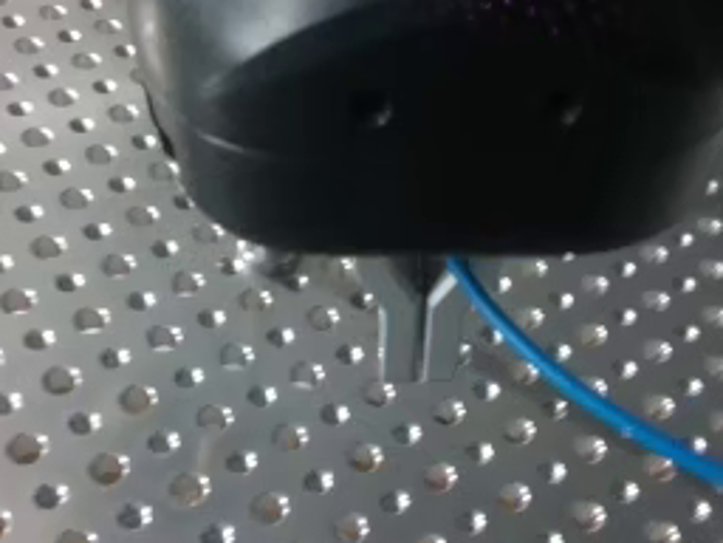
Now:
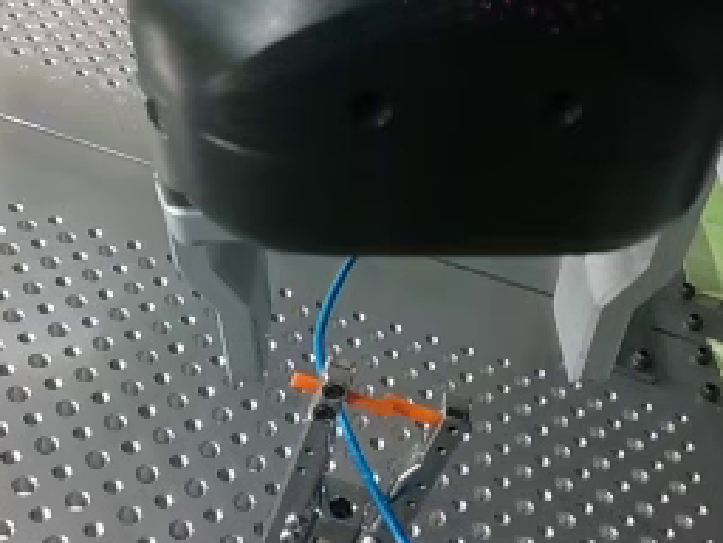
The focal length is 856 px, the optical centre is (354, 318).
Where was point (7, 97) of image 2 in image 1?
out of view
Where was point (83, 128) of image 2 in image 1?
out of view
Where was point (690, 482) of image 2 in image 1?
out of view
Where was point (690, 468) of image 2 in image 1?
out of view
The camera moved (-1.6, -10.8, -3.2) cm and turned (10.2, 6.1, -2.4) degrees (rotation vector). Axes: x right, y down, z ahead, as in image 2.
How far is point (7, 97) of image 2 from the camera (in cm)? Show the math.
In image 1: out of view, so can't triangulate
Depth ≈ 49.3 cm
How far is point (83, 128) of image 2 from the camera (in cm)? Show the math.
In image 1: out of view, so can't triangulate
Depth ≈ 49.2 cm
